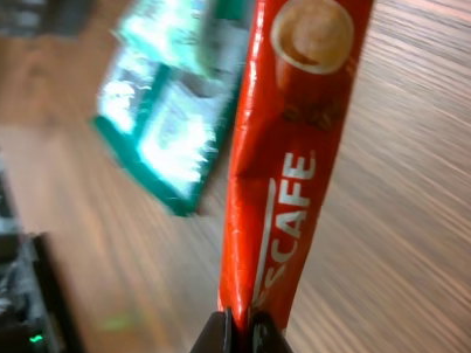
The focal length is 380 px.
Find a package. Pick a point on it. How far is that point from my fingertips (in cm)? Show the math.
Where the fingertips would meet: pixel (242, 329), depth: about 9.5 cm
Package: pixel (312, 14), depth: about 7.3 cm
Ahead = object depth - fingertip depth = 7.3 - 9.5 = -2.2 cm
Right of the fingertips: about 1.4 cm
Down from the fingertips: about -6.9 cm
Total distance = sqrt(ahead^2 + right^2 + down^2) = sqrt((-2.2)^2 + 1.4^2 + (-6.9)^2) = 7.4 cm
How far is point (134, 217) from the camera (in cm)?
30.2
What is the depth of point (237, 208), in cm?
8.5
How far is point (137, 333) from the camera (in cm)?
28.9
